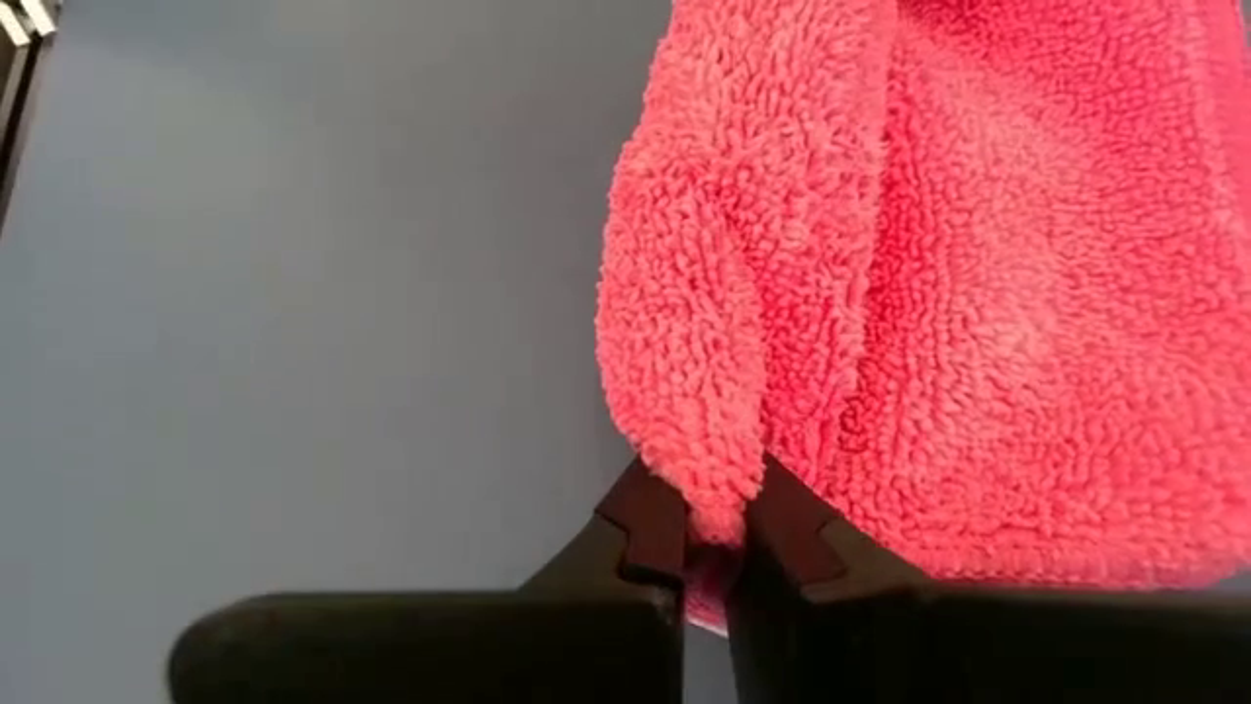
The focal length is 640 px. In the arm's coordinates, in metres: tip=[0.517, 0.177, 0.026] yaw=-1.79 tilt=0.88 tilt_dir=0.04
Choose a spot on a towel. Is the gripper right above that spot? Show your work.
Towel: pixel (708, 470)
Going straight down, the gripper lands at: (690, 462)
Error right in the picture ≈ 0.007 m
Error up in the picture ≈ -0.009 m
Picture right, in the arm's axes = (cos(yaw), sin(yaw)) = (cos(-1.79), sin(-1.79)) = (-0.217, -0.976)
Picture up, in the arm's axes = (-sin(yaw), cos(yaw)) = (0.976, -0.217)
Move = error right × picture right + error up × picture up = 0.007 × (-0.217, -0.976) + (-0.009) × (0.976, -0.217) = (-0.010, -0.005) m
Goal = tip + move = (0.517, 0.177) + (-0.010, -0.005) = (0.507, 0.172) m
Length of the move = √((-0.010)² + (-0.005)²) = 0.011 m
Lined up (within 0.02 m)? 0.011 < 0.02, so yes
